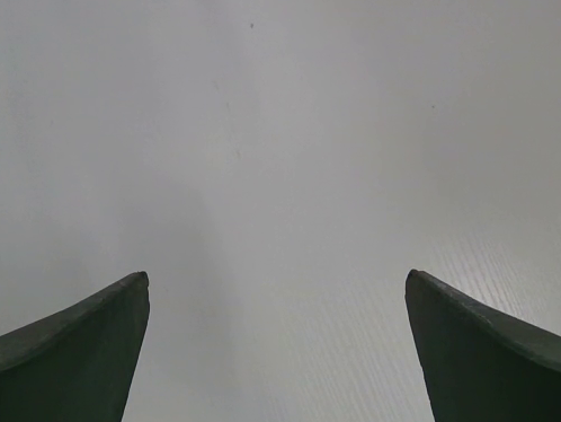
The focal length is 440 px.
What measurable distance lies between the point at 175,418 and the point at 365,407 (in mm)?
127

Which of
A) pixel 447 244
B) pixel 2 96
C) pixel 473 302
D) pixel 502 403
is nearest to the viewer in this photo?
pixel 502 403

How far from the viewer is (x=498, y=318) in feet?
0.323

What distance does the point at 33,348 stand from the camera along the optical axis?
3.27 inches

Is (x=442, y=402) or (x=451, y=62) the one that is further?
(x=451, y=62)

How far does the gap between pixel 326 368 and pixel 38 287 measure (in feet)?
0.680

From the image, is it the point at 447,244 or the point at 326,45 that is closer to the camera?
the point at 447,244

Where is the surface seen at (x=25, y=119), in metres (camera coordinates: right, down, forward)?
(-0.190, -0.068, 0.329)

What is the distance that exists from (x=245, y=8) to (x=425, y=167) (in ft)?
0.603

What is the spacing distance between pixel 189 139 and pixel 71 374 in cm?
24.9

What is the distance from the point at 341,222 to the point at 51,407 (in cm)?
24.6

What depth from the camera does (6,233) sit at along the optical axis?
312 millimetres

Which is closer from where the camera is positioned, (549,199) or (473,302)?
(473,302)

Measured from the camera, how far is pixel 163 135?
0.326 metres

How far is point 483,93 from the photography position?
0.331 meters

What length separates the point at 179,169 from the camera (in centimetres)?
32.1

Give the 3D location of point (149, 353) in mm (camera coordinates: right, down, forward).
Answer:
(-89, 97, 296)

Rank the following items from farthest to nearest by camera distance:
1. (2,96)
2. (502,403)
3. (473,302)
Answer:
(2,96) > (473,302) > (502,403)

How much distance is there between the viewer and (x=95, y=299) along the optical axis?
115 mm

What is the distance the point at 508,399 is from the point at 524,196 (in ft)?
0.894

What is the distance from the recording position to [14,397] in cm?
7.3

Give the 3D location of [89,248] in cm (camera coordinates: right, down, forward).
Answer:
(-13.5, 2.7, 31.0)

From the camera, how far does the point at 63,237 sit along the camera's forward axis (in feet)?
1.022
